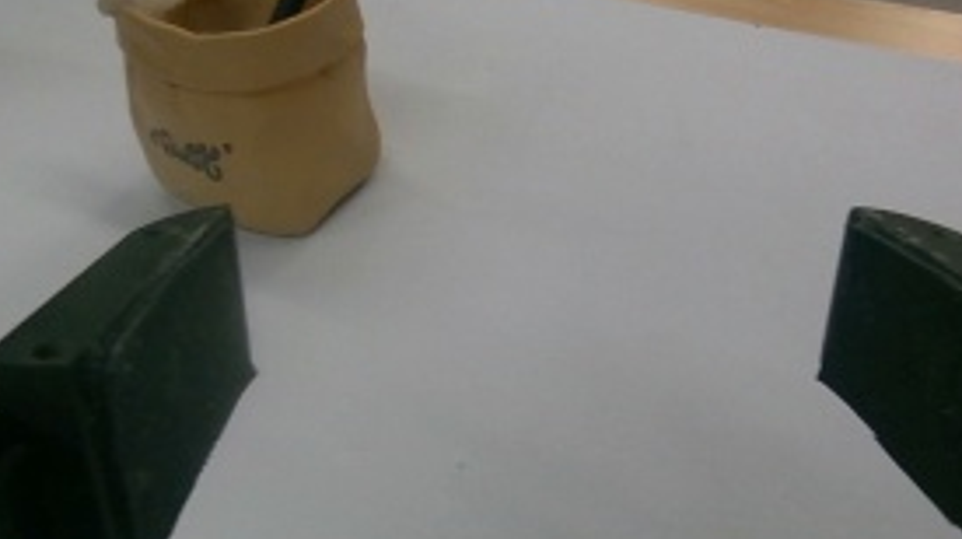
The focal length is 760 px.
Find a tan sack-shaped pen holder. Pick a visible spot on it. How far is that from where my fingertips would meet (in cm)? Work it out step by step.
Where the fingertips would meet: pixel (555, 320), depth ≈ 11.2 cm
Tan sack-shaped pen holder: pixel (253, 110), depth ≈ 22.7 cm
Forward = object depth − fingertip depth = 22.7 − 11.2 = 11.5 cm
Right of the fingertips ≈ -8.1 cm
Down from the fingertips ≈ -5.6 cm
Straight-line distance = √(forward² + right² + down²) = √(11.5² + (-8.1)² + (-5.6)²) = 15.1 cm
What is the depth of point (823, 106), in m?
0.316
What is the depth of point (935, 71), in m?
0.334
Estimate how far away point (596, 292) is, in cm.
24.1
